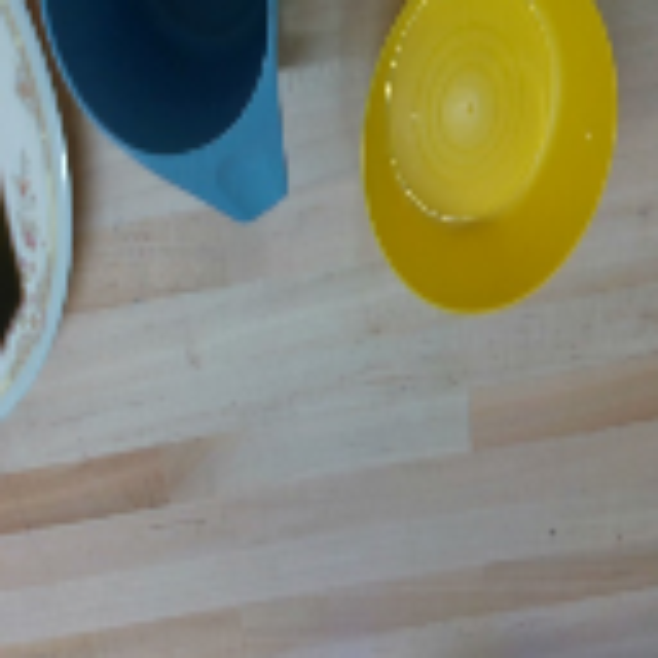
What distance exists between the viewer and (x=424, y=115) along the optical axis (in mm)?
325

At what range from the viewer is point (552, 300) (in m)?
0.36

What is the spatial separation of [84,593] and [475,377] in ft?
0.93

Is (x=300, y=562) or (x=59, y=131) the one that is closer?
(x=59, y=131)

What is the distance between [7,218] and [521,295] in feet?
0.87

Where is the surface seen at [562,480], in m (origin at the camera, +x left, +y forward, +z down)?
(-0.147, 0.404, 0.073)

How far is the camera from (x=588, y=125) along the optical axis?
1.012 ft

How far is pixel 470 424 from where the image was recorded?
1.280 feet

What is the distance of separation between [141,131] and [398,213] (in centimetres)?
13.7

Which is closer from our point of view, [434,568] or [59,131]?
[59,131]

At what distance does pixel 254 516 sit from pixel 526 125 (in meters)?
0.24

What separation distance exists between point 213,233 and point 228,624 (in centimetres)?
21.8

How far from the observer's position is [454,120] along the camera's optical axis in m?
0.33

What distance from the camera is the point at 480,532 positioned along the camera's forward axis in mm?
418

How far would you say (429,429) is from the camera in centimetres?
39.1

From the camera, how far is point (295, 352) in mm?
373

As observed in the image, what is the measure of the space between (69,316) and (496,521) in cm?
28.0

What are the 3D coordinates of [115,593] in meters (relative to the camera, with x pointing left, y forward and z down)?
(0.146, 0.437, 0.136)

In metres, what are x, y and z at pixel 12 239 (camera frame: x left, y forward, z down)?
(0.169, 0.341, -0.035)

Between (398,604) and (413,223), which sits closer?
(413,223)

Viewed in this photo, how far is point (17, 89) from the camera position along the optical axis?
311mm
